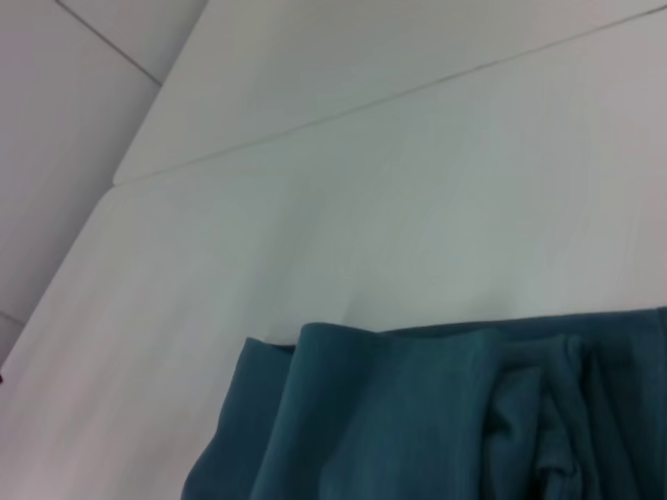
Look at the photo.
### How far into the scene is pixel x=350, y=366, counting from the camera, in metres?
Approximately 0.318 metres.

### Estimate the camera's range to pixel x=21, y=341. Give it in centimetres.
Approximately 77.1 centimetres.

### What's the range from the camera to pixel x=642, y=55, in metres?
Approximately 0.341 metres.

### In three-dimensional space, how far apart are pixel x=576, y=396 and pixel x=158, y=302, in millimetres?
Approximately 416 millimetres.

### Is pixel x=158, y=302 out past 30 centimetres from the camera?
Yes.

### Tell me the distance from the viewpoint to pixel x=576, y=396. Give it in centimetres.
Approximately 24.4 centimetres.

